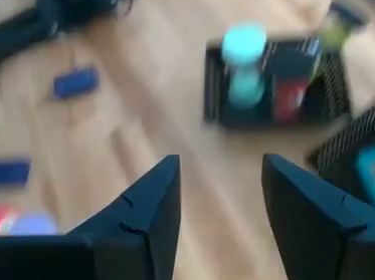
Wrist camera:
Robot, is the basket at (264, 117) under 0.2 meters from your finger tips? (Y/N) N
